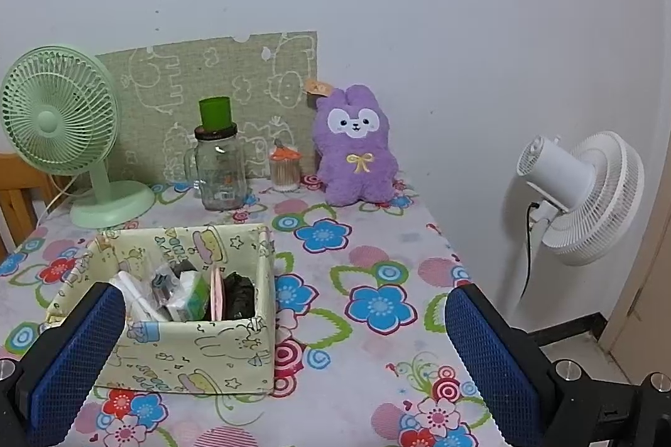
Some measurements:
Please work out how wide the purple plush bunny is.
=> 12.2 cm
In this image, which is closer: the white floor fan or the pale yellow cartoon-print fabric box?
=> the pale yellow cartoon-print fabric box
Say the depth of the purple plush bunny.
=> 63.3 cm
